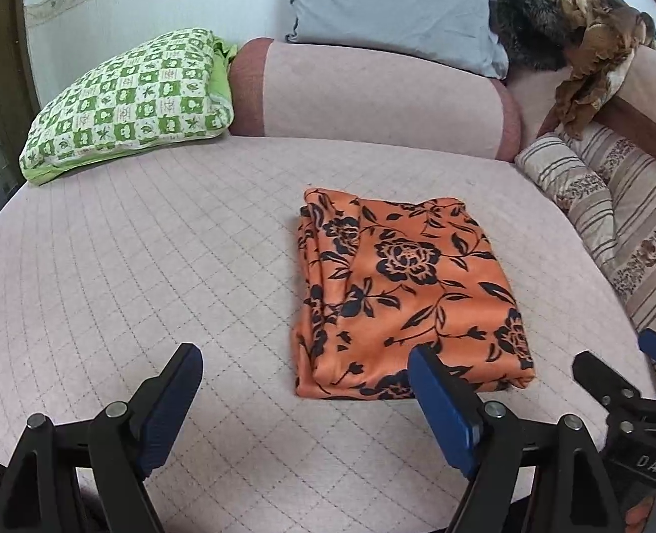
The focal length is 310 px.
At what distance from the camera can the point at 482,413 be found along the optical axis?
7.3cm

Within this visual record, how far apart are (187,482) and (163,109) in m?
0.614

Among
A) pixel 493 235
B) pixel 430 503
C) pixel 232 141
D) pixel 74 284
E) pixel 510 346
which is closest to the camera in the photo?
pixel 430 503

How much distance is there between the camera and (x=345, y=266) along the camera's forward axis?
28.0 centimetres

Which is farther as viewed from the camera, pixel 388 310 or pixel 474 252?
pixel 474 252

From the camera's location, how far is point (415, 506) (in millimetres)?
186

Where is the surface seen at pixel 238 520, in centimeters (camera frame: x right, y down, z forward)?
(-6.3, 19.5, 16.7)

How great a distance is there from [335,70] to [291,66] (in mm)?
103

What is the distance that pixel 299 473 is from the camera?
0.666ft

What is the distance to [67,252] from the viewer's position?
335 millimetres

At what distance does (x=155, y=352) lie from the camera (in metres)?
0.258

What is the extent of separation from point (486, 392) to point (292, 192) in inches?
15.14

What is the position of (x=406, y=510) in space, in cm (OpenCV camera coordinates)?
(6.8, 19.6, 18.4)

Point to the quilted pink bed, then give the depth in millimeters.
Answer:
[145,262], 338 millimeters

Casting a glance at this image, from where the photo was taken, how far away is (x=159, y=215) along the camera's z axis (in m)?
0.403

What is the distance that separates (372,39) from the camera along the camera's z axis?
2.064 ft

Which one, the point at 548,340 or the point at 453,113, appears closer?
the point at 548,340

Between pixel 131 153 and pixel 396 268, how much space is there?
0.582 metres
